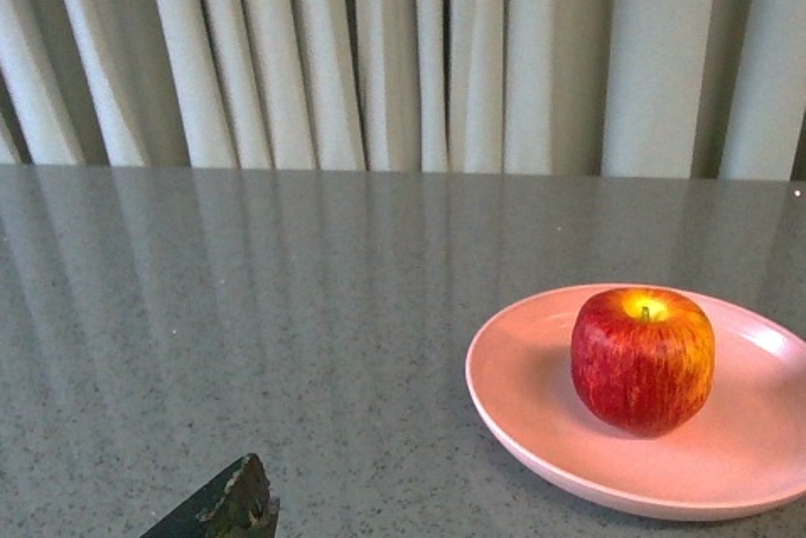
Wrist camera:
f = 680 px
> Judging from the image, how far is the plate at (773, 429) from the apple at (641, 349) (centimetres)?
9.8 cm
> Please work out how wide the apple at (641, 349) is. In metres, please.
0.067 m
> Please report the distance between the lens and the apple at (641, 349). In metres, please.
0.302 m
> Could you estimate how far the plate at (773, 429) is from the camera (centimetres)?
34.3 cm
